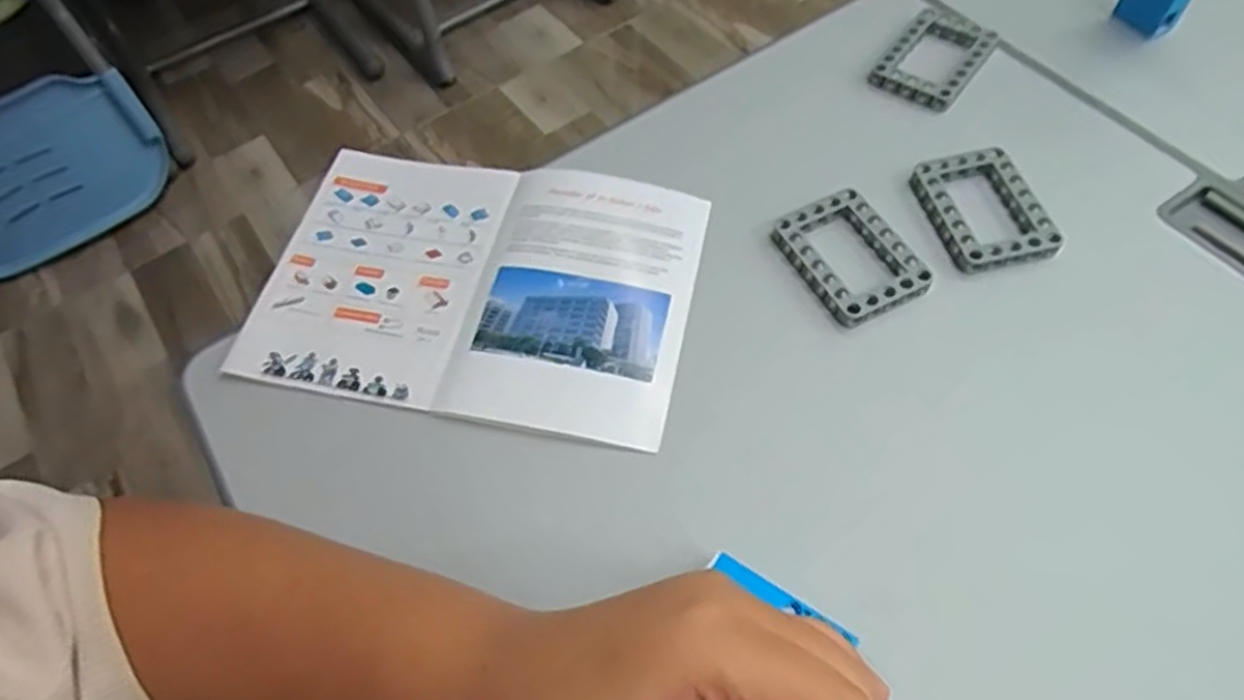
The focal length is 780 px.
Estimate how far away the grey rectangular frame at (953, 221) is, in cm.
39.7
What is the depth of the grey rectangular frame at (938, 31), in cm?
46.0
